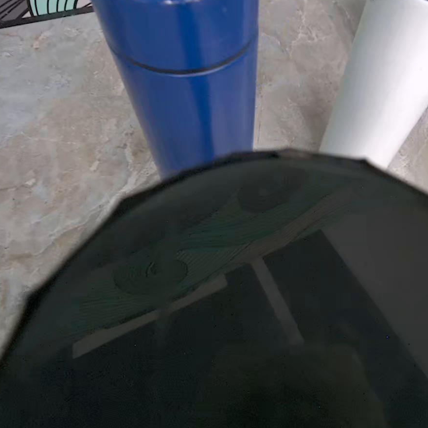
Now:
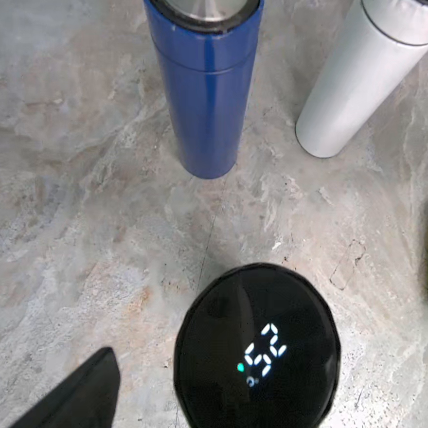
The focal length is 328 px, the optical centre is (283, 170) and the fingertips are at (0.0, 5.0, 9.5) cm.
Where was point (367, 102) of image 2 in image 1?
[409, 110]
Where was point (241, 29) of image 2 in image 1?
out of view
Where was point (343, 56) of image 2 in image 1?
[370, 54]
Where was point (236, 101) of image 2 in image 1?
[240, 116]
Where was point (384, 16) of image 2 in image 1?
out of view
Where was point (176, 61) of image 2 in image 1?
[141, 62]
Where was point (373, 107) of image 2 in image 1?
[414, 118]
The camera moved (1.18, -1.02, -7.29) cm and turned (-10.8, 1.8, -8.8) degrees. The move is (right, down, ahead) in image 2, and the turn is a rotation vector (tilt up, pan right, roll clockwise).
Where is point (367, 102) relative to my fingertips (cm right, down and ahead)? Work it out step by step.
Match in image 1: (409, 110)
Lens distortion: small
Without the rotation = (409, 110) rotated by (10.8, -1.8, 8.8) degrees = (416, 65)
Parallax in x = 416 - 367 = 49 px
Pixels from centre = 416 - 283 = 133 px
Depth = (focal length * move right - pixels from centre * move ahead) / parallax = (328 * 1.18 - 133 * (-7.29)) / 49 = (387.04 - (-969.57)) / 49 = 1356.61 / 49 = 27.7 cm
Right of the camera: about 7.2 cm
Down from the camera: about -5.4 cm
Offset = (right, down, depth) - fingertips = (7.2, -5.4, 27.7) - (0.0, 5.0, 9.5) = (7.2, -10.4, 18.2) cm
Between the fingers? no
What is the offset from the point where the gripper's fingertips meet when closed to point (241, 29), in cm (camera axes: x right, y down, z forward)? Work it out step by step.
Match in image 1: out of view, so can't triangulate
Estimated depth: about 16.7 cm
Right of the camera: about -2.1 cm
Down from the camera: about -6.7 cm
Offset = (right, down, depth) - fingertips = (-2.1, -6.7, 16.7) - (0.0, 5.0, 9.5) = (-2.1, -11.7, 7.2) cm
Between the fingers? no
